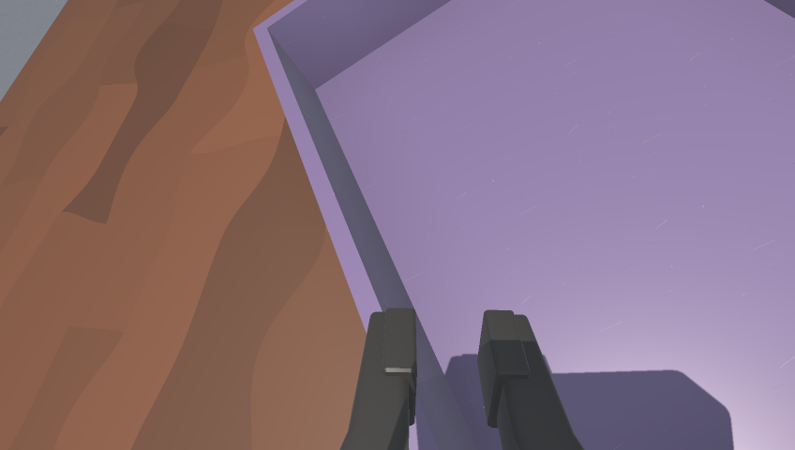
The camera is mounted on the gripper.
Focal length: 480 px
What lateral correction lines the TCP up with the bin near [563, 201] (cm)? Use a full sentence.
Taken left-right from the claw, the bin near [563, 201] is located 5.6 centimetres right.
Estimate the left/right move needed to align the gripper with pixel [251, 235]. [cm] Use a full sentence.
The left-right offset of pixel [251, 235] with respect to the end effector is 9.4 centimetres left.
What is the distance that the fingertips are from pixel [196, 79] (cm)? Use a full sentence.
Measured at the fingertips, my distance to pixel [196, 79] is 32.8 centimetres.
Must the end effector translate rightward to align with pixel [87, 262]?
nope
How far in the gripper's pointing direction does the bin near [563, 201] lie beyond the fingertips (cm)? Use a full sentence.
In the pointing direction, the distance still to close between the jaws and the bin near [563, 201] is 9.8 centimetres.
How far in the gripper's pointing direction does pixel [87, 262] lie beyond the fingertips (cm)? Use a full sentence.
Measured along the approach axis, the fingertips are short of pixel [87, 262] by 17.1 centimetres.
